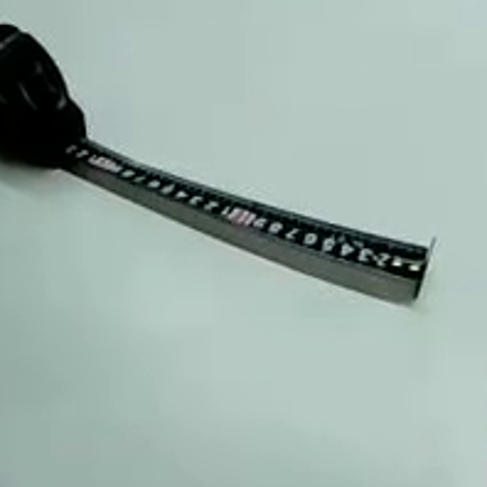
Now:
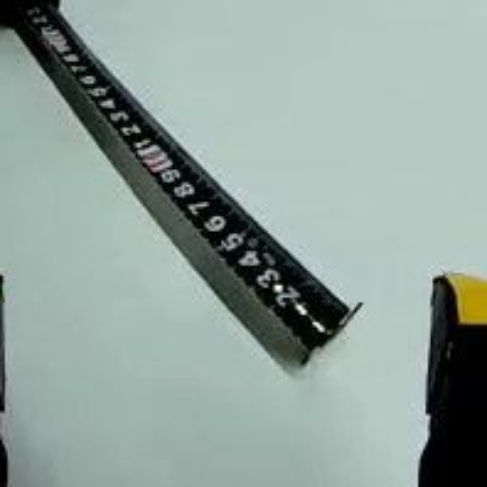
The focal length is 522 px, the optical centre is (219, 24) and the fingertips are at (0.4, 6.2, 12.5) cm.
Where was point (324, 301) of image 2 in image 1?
[408, 251]
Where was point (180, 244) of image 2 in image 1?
[289, 263]
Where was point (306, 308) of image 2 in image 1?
[399, 261]
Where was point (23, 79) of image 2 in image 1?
[92, 204]
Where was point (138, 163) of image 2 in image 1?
[231, 226]
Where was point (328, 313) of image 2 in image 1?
[415, 256]
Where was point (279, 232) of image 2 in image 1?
[347, 229]
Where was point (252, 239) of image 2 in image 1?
[340, 237]
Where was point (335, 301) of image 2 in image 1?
[415, 247]
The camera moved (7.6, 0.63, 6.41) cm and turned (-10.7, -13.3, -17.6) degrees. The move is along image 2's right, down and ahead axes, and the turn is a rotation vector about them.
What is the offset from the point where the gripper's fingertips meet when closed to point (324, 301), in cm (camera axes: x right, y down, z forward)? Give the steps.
Same point in image 1: (408, 251)
Lens distortion: significant, but it mostly cancels in the depth
With the camera's turn undone = (408, 251) rotated by (10.7, 13.3, 17.6) degrees = (469, 225)
Shift in x = 469 - 324 = 145 px
Pixels from centre = 469 - 219 = 250 px
Depth = (focal length * move right - pixels from centre * move ahead) / shift = (522 * 7.6 - 250 * 6.41) / 145 = (3967.2 - 1602.5) / 145 = 2364.7 / 145 = 16.3 cm
Right of the camera ~ 3.7 cm
Down from the camera ~ 9.8 cm
From the fingertips = (right, down, depth) - fingertips = (3.7, 9.8, 16.3) - (0.4, 6.2, 12.5) = (3.3, 3.6, 3.8) cm
Between the fingers? no
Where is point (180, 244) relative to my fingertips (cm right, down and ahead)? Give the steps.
Same point in image 1: (289, 263)
Lens distortion: significant, but it mostly cancels in the depth
With the camera's turn undone = (289, 263) rotated by (10.7, 13.3, 17.6) degrees = (346, 189)
Shift in x = 346 - 180 = 166 px
Pixels from centre = 346 - 219 = 127 px
Depth = (focal length * move right - pixels from centre * move ahead) / shift = (522 * 7.6 - 127 * 6.41) / 166 = (3967.2 - 814.07) / 166 = 3153.13 / 166 = 19.0 cm
Right of the camera ~ -1.5 cm
Down from the camera ~ 8.6 cm
From the fingertips = (right, down, depth) - fingertips = (-1.5, 8.6, 19.0) - (0.4, 6.2, 12.5) = (-1.9, 2.4, 6.5) cm
Between the fingers? no
